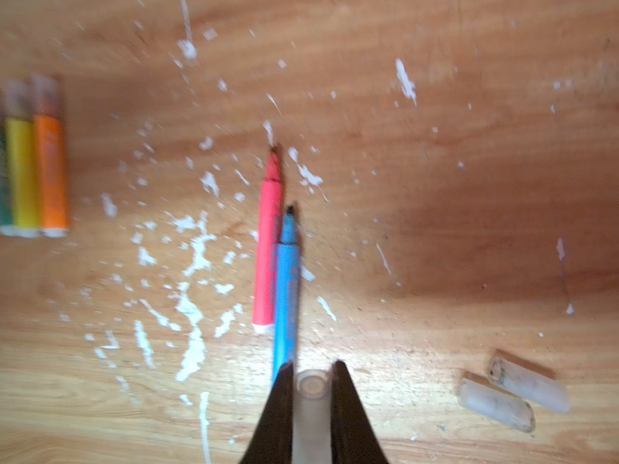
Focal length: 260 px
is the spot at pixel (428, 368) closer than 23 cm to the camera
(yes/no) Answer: yes
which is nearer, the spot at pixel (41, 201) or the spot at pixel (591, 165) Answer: the spot at pixel (591, 165)
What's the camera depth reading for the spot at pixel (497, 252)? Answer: ~16.6 cm
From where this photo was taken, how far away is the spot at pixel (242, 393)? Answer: ~19.9 cm
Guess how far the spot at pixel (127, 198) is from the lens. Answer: ~22.5 cm
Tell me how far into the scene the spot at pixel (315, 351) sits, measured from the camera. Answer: ~18.9 cm
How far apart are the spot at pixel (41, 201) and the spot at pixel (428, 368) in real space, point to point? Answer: ~32.9 cm
